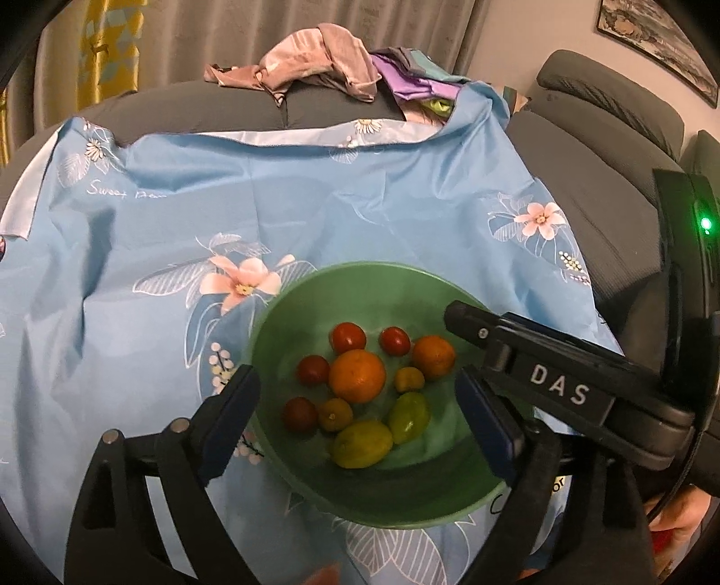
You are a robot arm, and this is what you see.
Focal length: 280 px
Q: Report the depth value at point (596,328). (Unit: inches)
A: It's 12.2 inches away.
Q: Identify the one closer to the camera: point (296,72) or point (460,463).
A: point (460,463)
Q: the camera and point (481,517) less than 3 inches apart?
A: No.
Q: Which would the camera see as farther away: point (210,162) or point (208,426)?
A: Point (210,162) is the farther one.
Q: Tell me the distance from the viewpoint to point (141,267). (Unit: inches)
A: That's 10.2 inches.
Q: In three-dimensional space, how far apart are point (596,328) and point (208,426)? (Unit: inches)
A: Around 18.7 inches.
